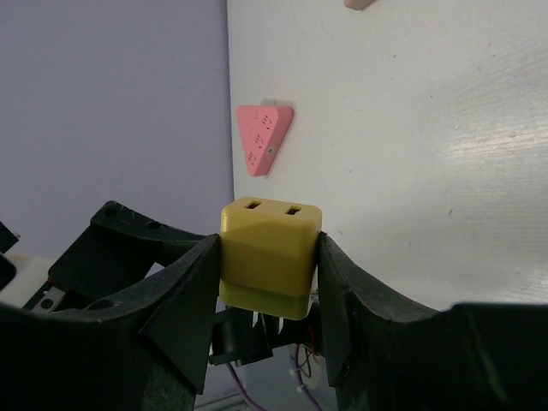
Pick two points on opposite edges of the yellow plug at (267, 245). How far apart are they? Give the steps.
Actual size ≈ 4.8 cm
Edges: (258, 311), (274, 201)
Size in the image = √((274 − 258)² + (311 − 201)²) = 111 px
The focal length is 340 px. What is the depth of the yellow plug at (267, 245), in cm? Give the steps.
Depth = focal length × actual size ÷ size in the image = 340 × 4.8 ÷ 111 = 14.7 cm
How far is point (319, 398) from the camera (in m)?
0.506
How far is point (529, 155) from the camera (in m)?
0.254
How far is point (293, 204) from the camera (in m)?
0.153
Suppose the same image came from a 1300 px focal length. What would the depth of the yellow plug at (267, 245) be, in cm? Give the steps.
Depth = focal length × actual size ÷ size in the image = 1300 × 4.8 ÷ 111 = 56.2 cm
